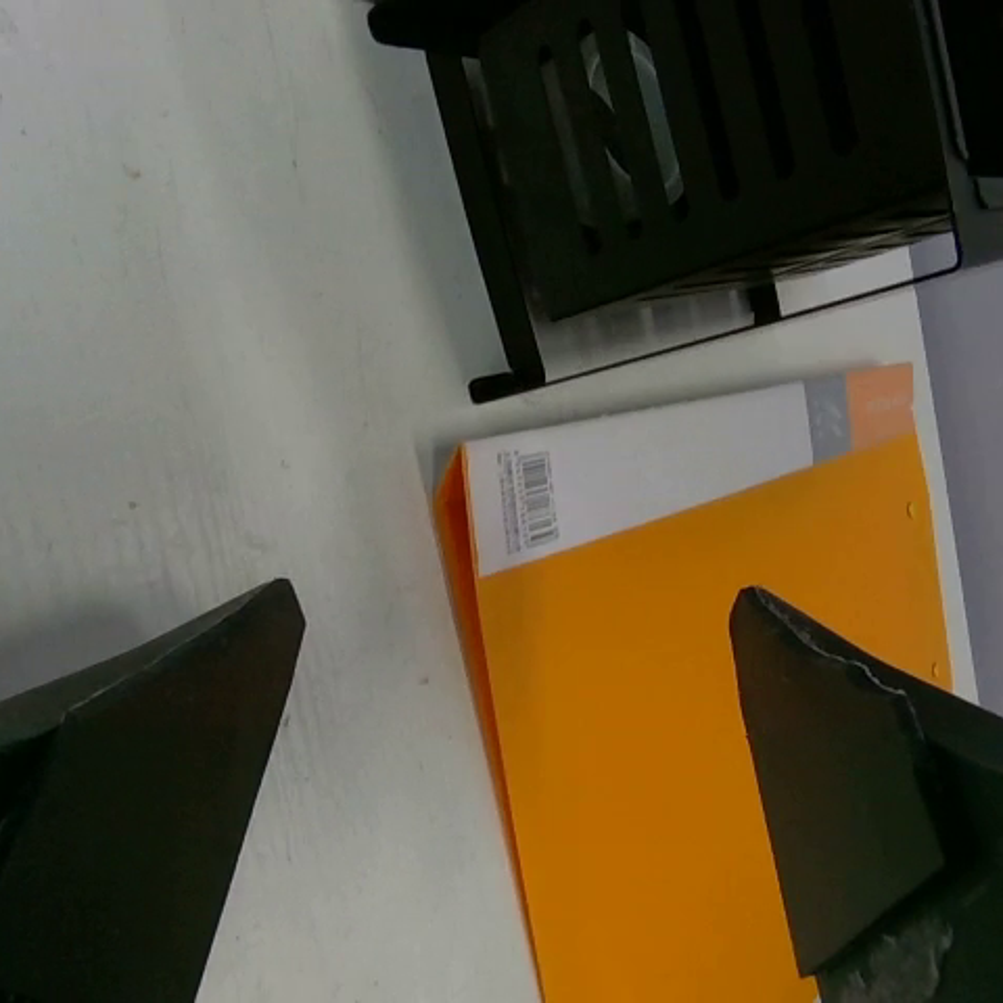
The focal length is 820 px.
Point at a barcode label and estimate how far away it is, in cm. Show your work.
Pixel: (525, 471)
Endpoints: (522, 454), (533, 545)
Apparent size = √((533 − 522)² + (545 − 454)²) = 92 px
True size ≈ 2.5 cm
Depth = focal length × true size / apparent size = 820 × 2.5 / 92 = 22.3 cm
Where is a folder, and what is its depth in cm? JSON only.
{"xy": [602, 542], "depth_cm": 24.8}
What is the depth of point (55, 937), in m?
0.078
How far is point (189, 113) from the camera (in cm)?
17.8
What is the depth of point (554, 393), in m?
0.255
